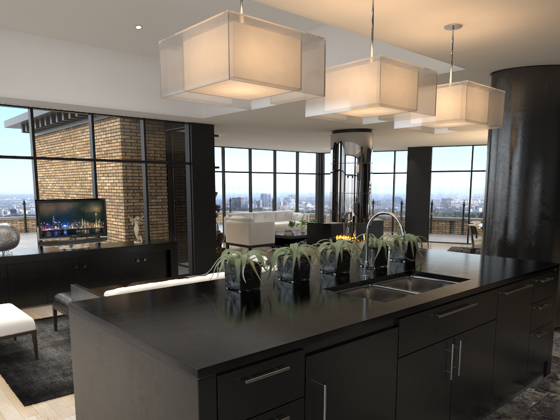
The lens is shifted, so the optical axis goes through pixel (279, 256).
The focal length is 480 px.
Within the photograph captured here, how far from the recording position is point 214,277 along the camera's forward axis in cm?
454

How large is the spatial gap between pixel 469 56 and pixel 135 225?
17.4ft

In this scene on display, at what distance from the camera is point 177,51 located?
6.96 ft

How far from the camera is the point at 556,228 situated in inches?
184

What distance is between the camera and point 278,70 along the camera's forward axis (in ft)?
6.63

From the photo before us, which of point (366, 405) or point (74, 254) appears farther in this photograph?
point (74, 254)

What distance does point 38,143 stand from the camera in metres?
6.98

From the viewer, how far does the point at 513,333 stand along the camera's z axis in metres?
3.12

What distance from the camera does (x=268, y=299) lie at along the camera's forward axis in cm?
242

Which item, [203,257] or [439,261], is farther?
[203,257]

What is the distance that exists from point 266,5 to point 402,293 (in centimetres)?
437

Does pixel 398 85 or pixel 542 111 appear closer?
pixel 398 85

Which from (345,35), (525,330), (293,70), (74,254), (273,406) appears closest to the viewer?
(273,406)

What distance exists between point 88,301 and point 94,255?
15.9ft

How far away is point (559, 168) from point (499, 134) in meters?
0.64

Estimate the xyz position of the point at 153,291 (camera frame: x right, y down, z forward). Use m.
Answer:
(-0.69, 0.19, 2.62)

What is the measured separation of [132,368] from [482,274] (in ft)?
7.48

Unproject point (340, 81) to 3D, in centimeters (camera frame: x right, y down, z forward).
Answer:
(33, -97, 267)

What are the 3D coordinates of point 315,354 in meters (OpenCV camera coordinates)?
(0.14, 0.38, 1.87)

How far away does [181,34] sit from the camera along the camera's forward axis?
6.84ft

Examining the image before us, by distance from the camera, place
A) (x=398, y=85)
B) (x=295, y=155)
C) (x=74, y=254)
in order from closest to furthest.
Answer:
1. (x=398, y=85)
2. (x=74, y=254)
3. (x=295, y=155)

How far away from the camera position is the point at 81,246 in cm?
707

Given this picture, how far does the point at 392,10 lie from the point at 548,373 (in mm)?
2842
